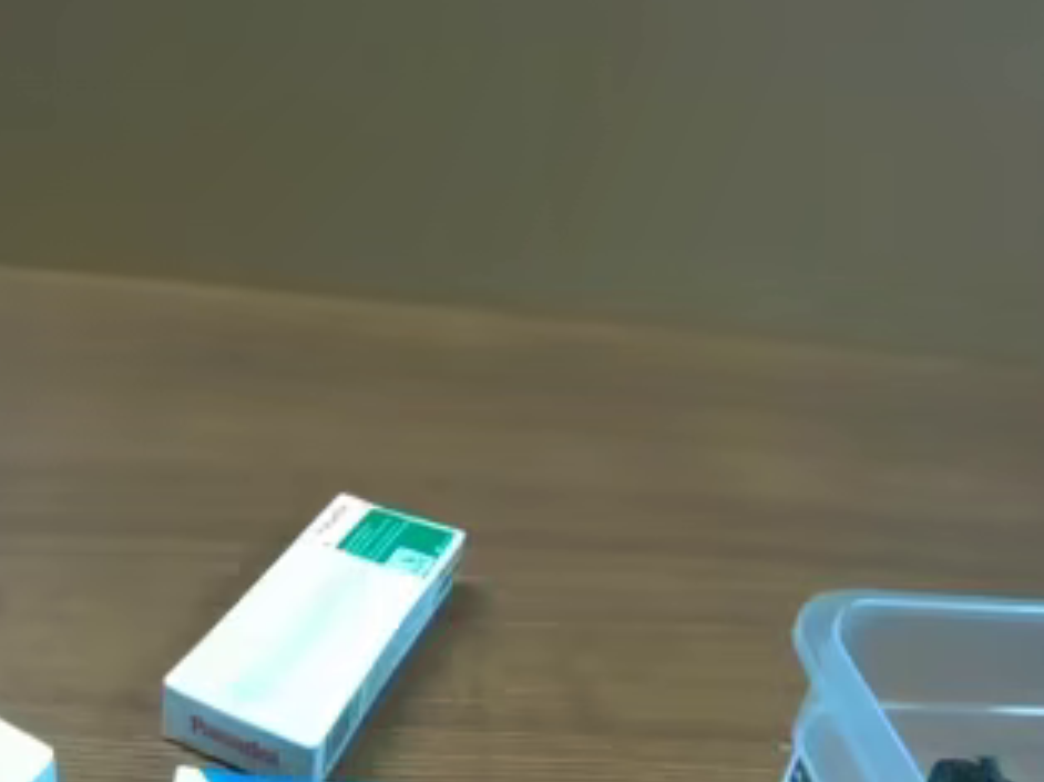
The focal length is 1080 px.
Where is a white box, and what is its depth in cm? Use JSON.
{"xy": [270, 693], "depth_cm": 30.5}
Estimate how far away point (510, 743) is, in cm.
33.5
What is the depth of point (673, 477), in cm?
49.4
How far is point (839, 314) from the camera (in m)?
0.642
